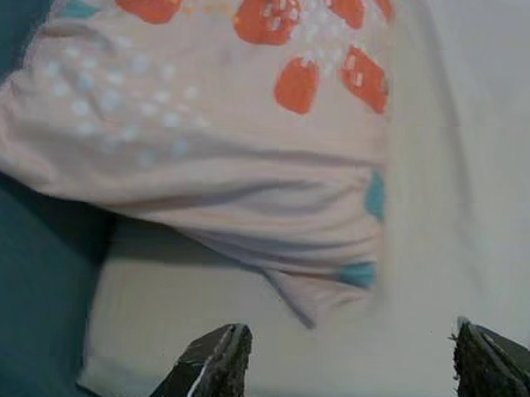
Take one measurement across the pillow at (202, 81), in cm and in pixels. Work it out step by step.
Physical size ≈ 31.6 cm
Edges: (53, 10), (383, 169)
Size in the image = √((383 − 53)² + (169 − 10)²) = 366 px
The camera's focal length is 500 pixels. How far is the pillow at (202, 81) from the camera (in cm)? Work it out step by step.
Depth = focal length × physical size ÷ size in the image = 500 × 31.6 ÷ 366 = 43.2 cm
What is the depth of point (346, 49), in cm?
47.9
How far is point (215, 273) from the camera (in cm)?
49.8
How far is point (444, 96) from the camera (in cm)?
59.5
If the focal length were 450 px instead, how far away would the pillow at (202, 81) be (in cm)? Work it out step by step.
Depth = focal length × physical size ÷ size in the image = 450 × 31.6 ÷ 366 = 38.9 cm
